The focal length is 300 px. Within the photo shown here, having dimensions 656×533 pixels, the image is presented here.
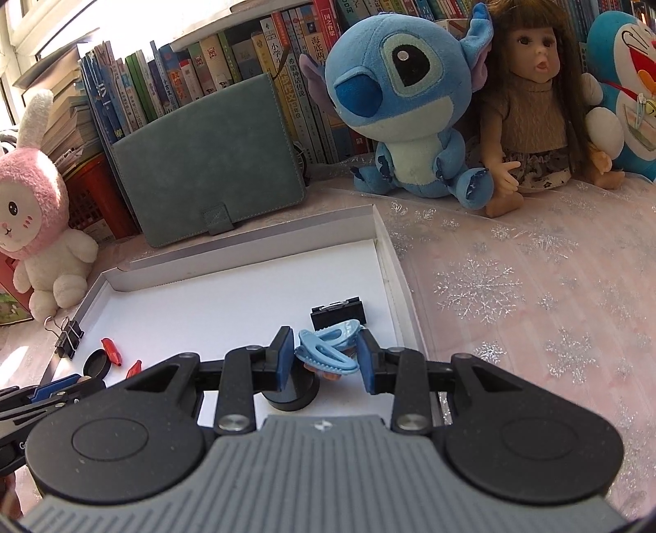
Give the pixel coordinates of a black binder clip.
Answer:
(338, 314)

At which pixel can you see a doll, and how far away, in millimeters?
[533, 102], 225 millimeters

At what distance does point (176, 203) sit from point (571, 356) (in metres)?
0.395

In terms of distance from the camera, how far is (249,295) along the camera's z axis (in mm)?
239

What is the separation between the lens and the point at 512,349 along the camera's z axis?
0.152 m

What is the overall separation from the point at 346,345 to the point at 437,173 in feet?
0.575

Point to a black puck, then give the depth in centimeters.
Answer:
(291,396), 15.3 centimeters

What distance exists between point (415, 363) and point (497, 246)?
17.8cm

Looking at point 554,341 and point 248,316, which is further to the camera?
point 248,316

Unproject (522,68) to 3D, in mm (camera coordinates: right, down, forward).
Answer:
(190, -185, 203)

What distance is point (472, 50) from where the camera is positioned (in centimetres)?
18.9

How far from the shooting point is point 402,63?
19.2 centimetres

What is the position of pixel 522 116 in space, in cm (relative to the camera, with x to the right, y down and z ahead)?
(20.1, -14.6, 23.5)

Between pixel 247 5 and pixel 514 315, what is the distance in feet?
1.364

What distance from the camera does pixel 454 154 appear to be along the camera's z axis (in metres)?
0.242

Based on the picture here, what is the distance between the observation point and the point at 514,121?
0.242m

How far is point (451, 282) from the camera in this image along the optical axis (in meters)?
0.204

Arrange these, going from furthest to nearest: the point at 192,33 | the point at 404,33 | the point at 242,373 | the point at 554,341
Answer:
the point at 192,33 → the point at 404,33 → the point at 554,341 → the point at 242,373

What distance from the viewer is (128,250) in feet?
1.215

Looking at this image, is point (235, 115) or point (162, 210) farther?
point (162, 210)
